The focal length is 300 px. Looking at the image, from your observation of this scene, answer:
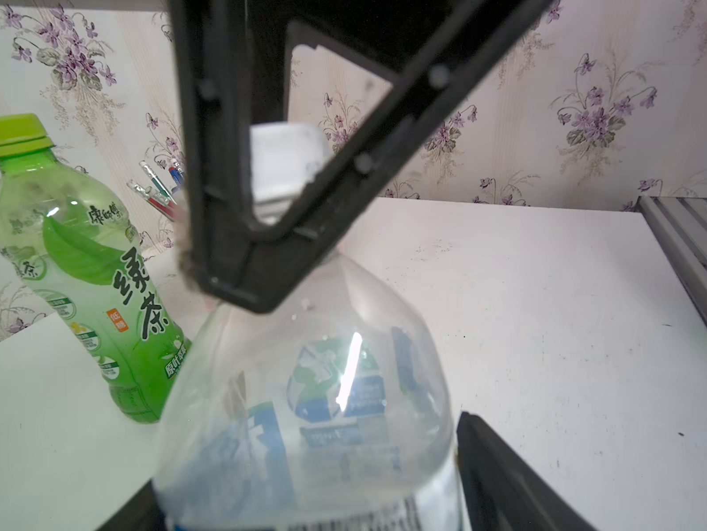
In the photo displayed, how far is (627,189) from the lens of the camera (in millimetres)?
496

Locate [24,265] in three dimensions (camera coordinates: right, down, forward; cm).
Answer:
(-19.1, 0.0, 16.7)

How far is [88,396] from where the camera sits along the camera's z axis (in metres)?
0.274

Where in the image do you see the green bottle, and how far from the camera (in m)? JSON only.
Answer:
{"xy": [101, 284], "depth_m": 0.187}

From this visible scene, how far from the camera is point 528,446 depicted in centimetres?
20.4

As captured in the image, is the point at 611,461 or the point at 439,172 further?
the point at 439,172

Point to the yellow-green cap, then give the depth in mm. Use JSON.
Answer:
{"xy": [8, 132], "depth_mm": 155}

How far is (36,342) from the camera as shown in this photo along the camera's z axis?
0.348 meters

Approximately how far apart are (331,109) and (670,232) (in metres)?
0.594

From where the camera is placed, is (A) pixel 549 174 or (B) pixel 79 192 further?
(A) pixel 549 174

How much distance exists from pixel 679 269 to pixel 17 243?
580mm

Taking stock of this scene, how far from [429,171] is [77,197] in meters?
0.570

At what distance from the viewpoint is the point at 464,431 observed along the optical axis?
8.6 centimetres

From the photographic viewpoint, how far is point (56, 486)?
211 mm

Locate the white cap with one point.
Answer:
(284, 161)

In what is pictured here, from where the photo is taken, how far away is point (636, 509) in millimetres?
173

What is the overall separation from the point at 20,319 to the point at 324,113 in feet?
2.009

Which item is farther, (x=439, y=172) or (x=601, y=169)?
(x=439, y=172)

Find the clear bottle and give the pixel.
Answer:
[317, 390]

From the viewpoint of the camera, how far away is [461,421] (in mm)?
91

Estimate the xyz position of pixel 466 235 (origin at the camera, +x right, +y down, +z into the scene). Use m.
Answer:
(0.167, -0.042, 0.447)
